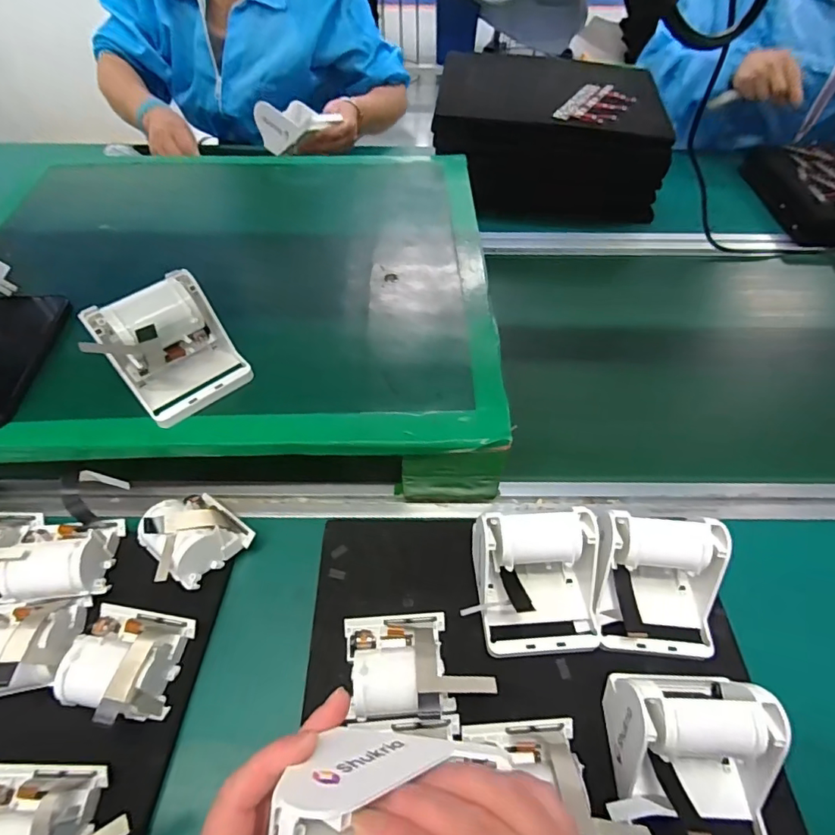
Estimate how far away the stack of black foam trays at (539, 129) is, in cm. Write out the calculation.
Edges: (433, 138), (674, 138)
Real size ≈ 39.4 cm
Size in pixels = 674 - 433 = 241 px
Focal length ≈ 480 px
Depth = focal length * real size / size in pixels = 480 * 39.4 / 241 = 78.5 cm
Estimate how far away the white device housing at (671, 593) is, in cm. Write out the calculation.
Edges: (662, 518), (662, 654)
Real size ≈ 10.9 cm
Size in pixels = 654 - 518 = 136 px
Depth = focal length * real size / size in pixels = 480 * 10.9 / 136 = 38.5 cm
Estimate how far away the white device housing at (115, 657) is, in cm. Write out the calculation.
Edges: (140, 609), (102, 725)
Real size ≈ 9.1 cm
Size in pixels = sqrt((140 - 102)^2 + (725 - 609)^2) = 122 px
Depth = focal length * real size / size in pixels = 480 * 9.1 / 122 = 35.8 cm
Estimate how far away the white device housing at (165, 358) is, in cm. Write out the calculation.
Edges: (126, 296), (199, 411)
Real size ≈ 11.5 cm
Size in pixels = sqrt((199 - 126)^2 + (411 - 296)^2) = 136 px
Depth = focal length * real size / size in pixels = 480 * 11.5 / 136 = 40.6 cm
